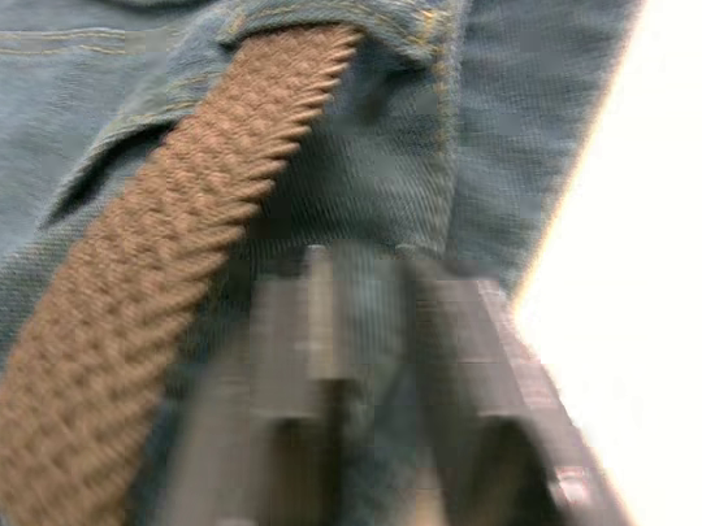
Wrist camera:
[request] Estimate the camera's range to pixel (294, 74). Use cm.
[reply] 10.3 centimetres.
[request] Which one's nearer, pixel (27, 446) or pixel (408, 475)?
[reply] Pixel (27, 446).
[request] Could you estimate how far pixel (44, 348) is from the camera in cm?
[reply] 7.3 centimetres.
[request] Looking at this photo, what's the depth of pixel (688, 366) in cm?
[reply] 9.6 centimetres.
[request] How far does pixel (620, 69) sit from pixel (44, 348) in cm?
[reply] 13.7 centimetres.
[request] What's the distance to pixel (674, 273) from the camera position in cm?
[reply] 10.4 centimetres.
[request] Camera-to-pixel (620, 69) range in cm?
[reply] 12.4 centimetres.
